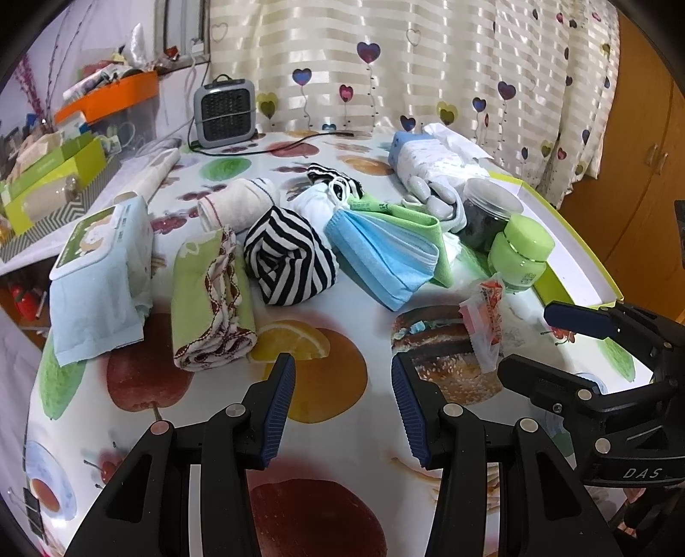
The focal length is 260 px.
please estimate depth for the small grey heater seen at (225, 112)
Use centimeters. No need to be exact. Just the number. 37
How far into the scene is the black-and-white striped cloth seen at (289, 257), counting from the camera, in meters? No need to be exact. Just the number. 0.18
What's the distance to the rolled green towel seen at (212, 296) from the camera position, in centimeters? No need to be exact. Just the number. 14
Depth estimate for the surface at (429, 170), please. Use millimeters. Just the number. 254
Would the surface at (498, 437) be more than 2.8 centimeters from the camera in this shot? Yep
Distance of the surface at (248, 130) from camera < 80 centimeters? Yep
